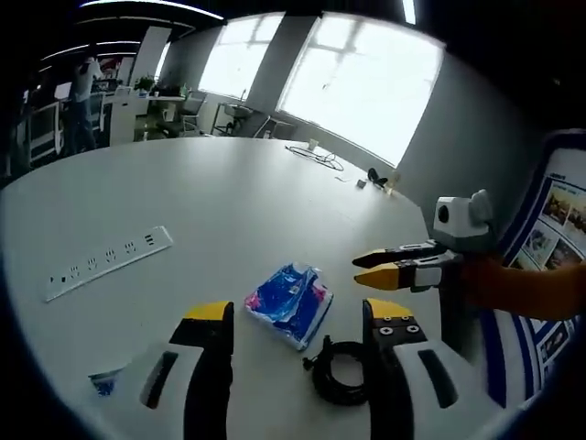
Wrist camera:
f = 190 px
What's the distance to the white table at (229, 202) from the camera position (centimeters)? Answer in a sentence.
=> From the viewpoint of this photo, the white table at (229, 202) is 45.8 centimeters away.
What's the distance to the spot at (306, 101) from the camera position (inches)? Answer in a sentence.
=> From where the picture was taken, the spot at (306, 101) is about 86.2 inches away.
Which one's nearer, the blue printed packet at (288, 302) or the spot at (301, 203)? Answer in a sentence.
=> Of the blue printed packet at (288, 302) and the spot at (301, 203), the shallower in depth is the blue printed packet at (288, 302).
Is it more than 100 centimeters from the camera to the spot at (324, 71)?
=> Yes.
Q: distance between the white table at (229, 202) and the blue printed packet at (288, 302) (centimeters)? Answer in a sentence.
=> The blue printed packet at (288, 302) lies at a distance from the white table at (229, 202) of about 30.0 centimeters.
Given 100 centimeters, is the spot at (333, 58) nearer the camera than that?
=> No.
